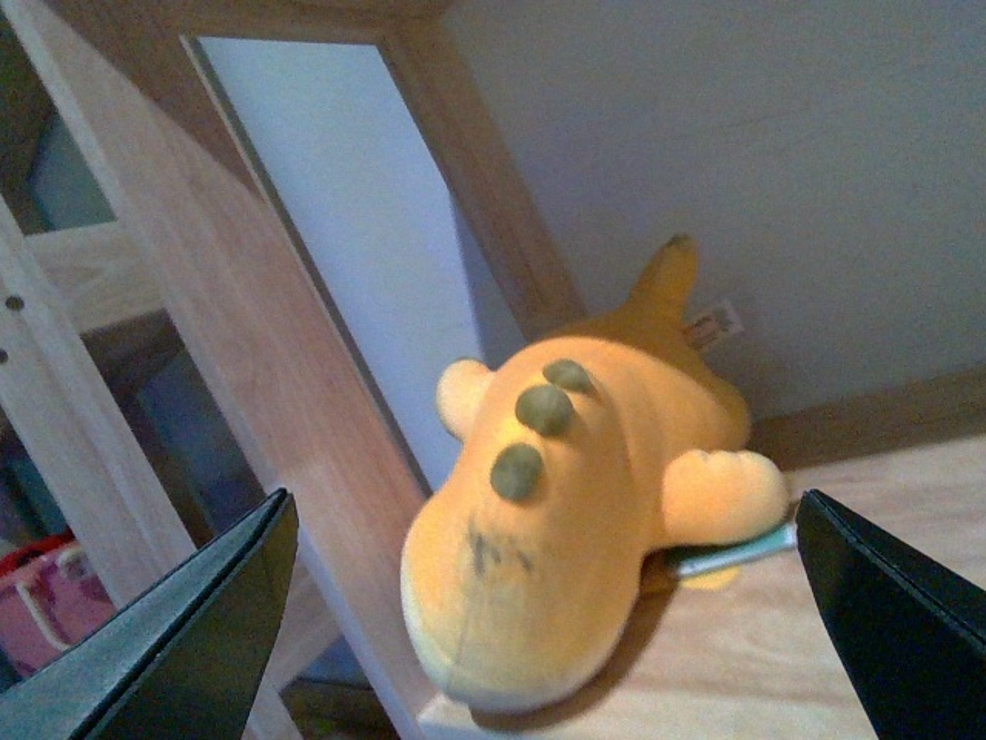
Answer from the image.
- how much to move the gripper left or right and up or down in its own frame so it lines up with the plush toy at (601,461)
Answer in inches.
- right by 1.4 in, down by 3.2 in
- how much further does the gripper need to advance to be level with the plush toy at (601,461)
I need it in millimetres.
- approx. 119 mm
